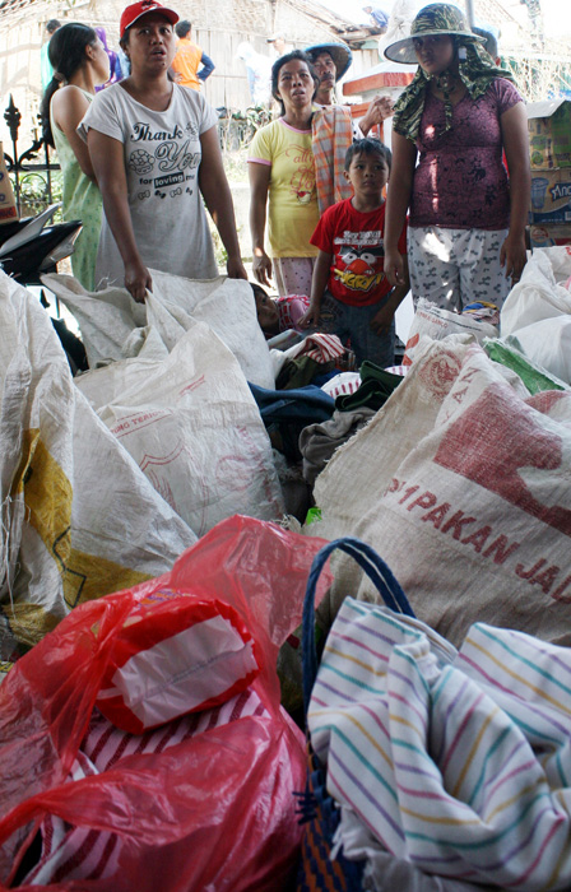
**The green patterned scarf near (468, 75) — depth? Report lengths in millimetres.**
3153

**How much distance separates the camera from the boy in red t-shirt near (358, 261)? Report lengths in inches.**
137.3

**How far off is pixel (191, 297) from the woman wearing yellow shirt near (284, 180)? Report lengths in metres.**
1.230

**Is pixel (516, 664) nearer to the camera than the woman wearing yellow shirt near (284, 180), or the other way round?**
pixel (516, 664)

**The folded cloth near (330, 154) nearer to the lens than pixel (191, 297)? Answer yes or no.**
no

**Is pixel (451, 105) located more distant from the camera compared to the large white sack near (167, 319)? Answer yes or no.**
yes

